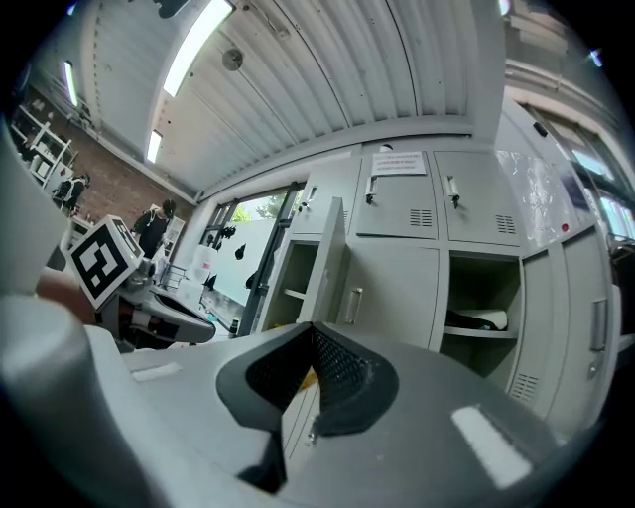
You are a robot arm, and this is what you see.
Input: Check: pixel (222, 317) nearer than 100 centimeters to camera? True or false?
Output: false
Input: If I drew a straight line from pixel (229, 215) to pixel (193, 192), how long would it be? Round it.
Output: 207 centimeters
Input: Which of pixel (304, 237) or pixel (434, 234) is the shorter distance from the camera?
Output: pixel (434, 234)
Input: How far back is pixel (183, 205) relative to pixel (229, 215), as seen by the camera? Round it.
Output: 46 centimeters
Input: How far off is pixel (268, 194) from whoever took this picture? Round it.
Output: 239 centimeters
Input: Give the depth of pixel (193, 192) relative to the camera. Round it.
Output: 351 centimeters
